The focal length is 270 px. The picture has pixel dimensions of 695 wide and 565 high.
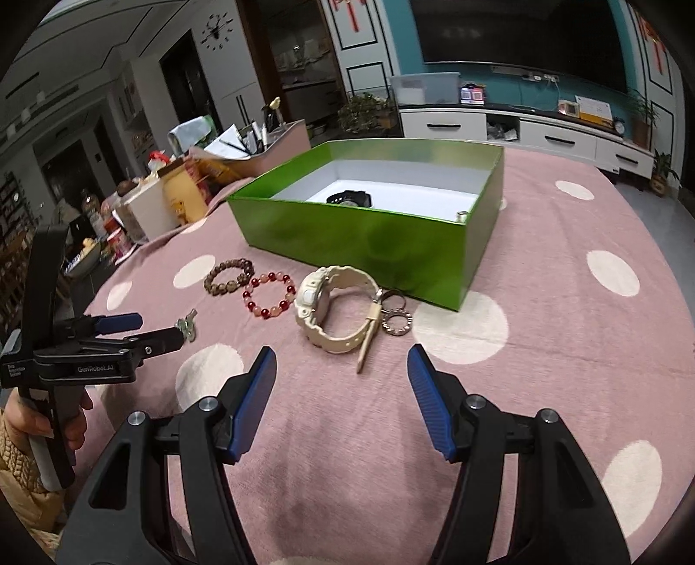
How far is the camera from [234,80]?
210.2 cm

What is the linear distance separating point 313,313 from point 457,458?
0.453 ft

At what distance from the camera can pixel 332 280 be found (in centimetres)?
21.0

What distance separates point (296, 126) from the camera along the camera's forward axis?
22.03 inches

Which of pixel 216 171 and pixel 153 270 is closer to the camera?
pixel 153 270

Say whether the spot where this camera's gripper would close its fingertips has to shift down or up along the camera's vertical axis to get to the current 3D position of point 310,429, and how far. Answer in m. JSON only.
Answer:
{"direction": "down", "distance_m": 0.053}

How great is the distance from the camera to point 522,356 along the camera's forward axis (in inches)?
5.69

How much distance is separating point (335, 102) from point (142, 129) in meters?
2.914

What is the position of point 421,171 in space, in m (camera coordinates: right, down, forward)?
(0.106, -0.153, 0.335)

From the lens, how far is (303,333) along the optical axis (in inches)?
8.12

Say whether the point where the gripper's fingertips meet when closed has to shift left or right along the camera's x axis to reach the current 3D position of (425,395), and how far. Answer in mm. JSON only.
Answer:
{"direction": "right", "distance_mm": 30}

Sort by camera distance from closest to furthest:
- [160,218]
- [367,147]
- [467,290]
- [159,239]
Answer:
[467,290] < [367,147] < [159,239] < [160,218]

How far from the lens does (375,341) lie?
18.5 centimetres

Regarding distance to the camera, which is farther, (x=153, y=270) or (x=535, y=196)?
(x=153, y=270)

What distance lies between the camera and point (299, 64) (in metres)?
3.150

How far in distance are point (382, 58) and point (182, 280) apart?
2.178 meters

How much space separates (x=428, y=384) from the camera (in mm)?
89

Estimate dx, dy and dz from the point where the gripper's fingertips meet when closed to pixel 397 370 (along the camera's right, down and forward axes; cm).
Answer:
(3.4, 2.1, 3.5)

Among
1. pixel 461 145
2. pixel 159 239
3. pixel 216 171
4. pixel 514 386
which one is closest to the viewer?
pixel 514 386

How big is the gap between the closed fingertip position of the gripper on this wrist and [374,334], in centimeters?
6.5

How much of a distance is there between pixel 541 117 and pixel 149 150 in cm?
453.5

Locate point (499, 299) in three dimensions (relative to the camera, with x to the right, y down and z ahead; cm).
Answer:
(12.2, 1.3, 18.4)

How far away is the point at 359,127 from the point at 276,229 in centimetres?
194.6

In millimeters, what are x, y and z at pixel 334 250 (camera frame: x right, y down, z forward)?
(-8, -27, 229)

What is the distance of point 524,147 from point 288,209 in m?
1.857

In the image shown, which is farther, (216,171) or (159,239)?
(216,171)

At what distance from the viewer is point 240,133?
1.978ft
